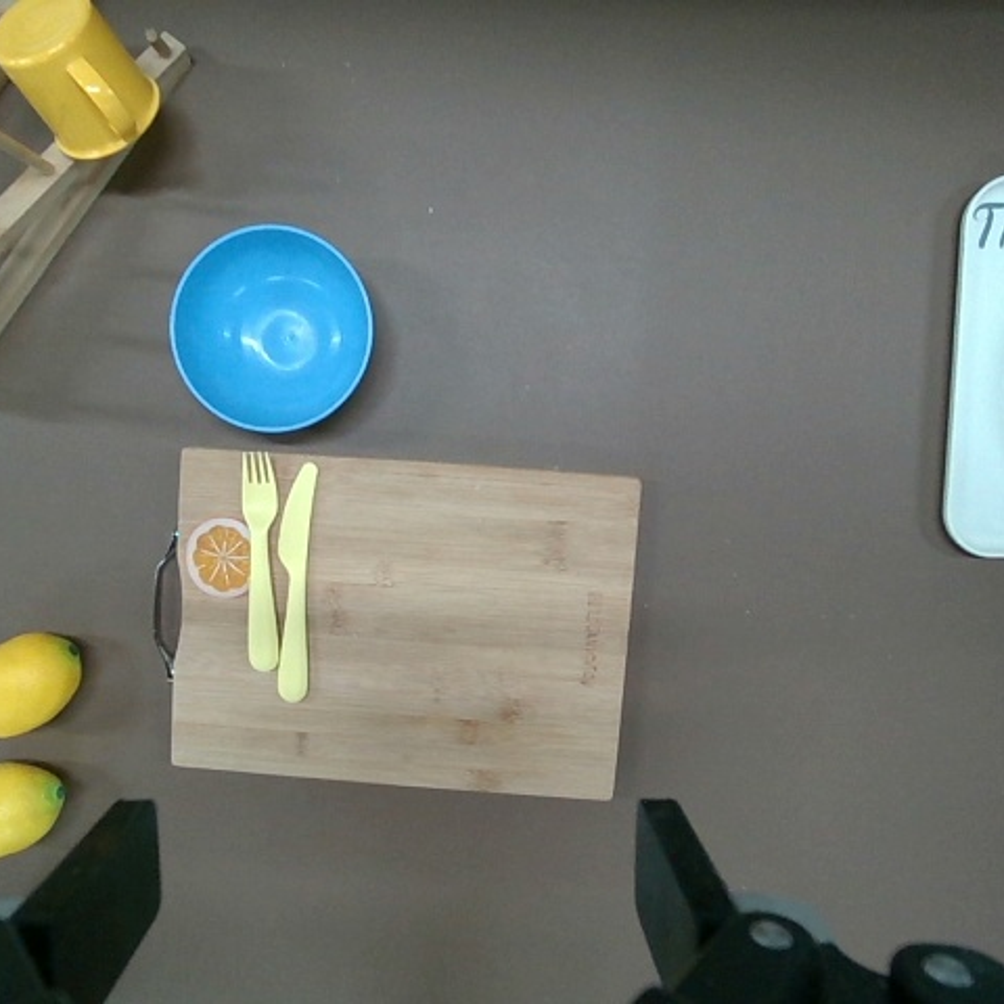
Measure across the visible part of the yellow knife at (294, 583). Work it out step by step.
Actual size ≈ 16.7 cm
Edge pixels: (289, 701), (299, 471)
Size in the image = √((299 - 289)² + (701 - 471)²) = 230 px
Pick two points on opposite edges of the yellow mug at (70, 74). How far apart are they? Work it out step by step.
Actual size ≈ 6.5 cm
Edge pixels: (31, 106), (116, 38)
Size in the image = √((116 - 31)² + (106 - 38)²) = 109 px
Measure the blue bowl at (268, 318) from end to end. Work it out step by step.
Actual size ≈ 13.4 cm
Edge pixels: (270, 224), (270, 431)
Size in the image = 431 - 224 = 207 px
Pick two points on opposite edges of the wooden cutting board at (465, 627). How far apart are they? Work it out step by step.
Actual size ≈ 31.9 cm
Edge pixels: (183, 606), (625, 639)
Size in the image = √((625 - 183)² + (639 - 606)²) = 443 px
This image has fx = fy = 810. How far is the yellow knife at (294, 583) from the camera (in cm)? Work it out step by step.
Depth = focal length · actual size / size in the image = 810 · 16.7 / 230 = 58.8 cm
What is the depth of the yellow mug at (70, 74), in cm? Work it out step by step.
Depth = focal length · actual size / size in the image = 810 · 6.5 / 109 = 48.3 cm
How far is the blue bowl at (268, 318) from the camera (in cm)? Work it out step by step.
Depth = focal length · actual size / size in the image = 810 · 13.4 / 207 = 52.4 cm
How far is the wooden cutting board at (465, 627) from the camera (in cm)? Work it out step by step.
Depth = focal length · actual size / size in the image = 810 · 31.9 / 443 = 58.3 cm
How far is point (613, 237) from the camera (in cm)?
56.7
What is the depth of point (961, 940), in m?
0.602
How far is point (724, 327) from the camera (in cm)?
57.0
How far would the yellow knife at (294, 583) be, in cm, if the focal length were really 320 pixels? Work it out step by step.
Depth = focal length · actual size / size in the image = 320 · 16.7 / 230 = 23.2 cm
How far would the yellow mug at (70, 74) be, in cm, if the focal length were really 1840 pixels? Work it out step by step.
Depth = focal length · actual size / size in the image = 1840 · 6.5 / 109 = 109.7 cm
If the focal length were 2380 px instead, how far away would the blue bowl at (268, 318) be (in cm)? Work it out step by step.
Depth = focal length · actual size / size in the image = 2380 · 13.4 / 207 = 154.1 cm
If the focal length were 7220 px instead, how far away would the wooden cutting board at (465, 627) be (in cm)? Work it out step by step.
Depth = focal length · actual size / size in the image = 7220 · 31.9 / 443 = 519.9 cm
